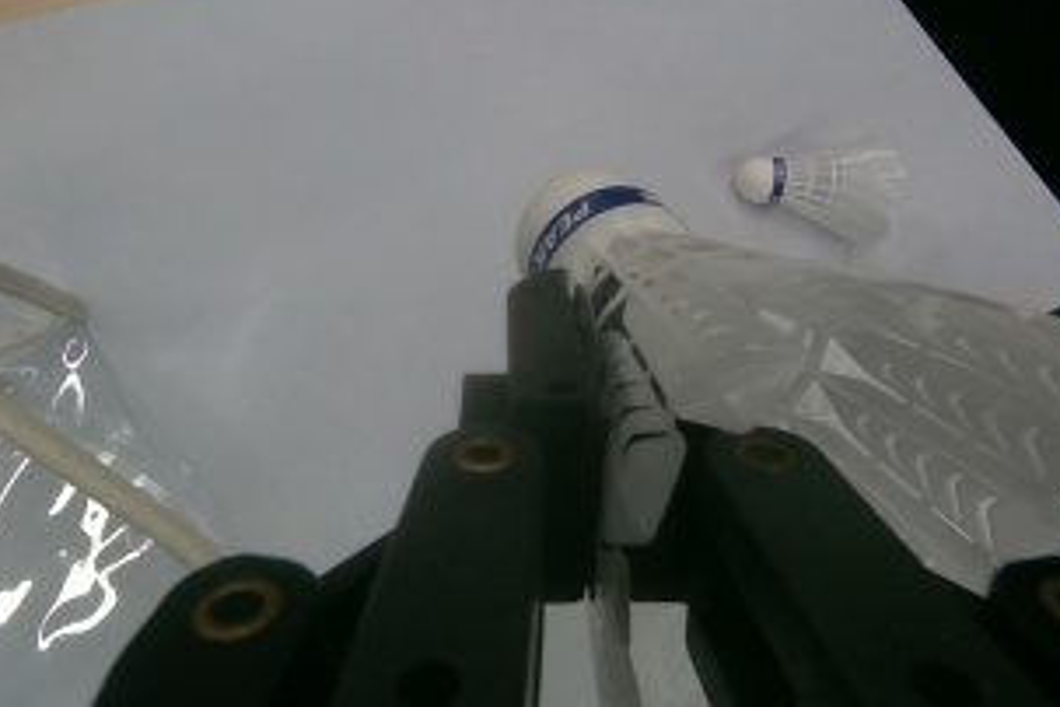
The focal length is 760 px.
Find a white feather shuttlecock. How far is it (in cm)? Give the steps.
Position in the image: (834, 187)
Endpoints: (743, 196), (893, 196)
Size in the image = 893 - 743 = 150 px
Real size ≈ 7.6 cm
Distance = focal length * real size / size in the image = 760 * 7.6 / 150 = 38.5 cm
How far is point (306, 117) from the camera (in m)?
0.36
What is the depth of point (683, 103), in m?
0.44
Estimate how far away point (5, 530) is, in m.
0.27
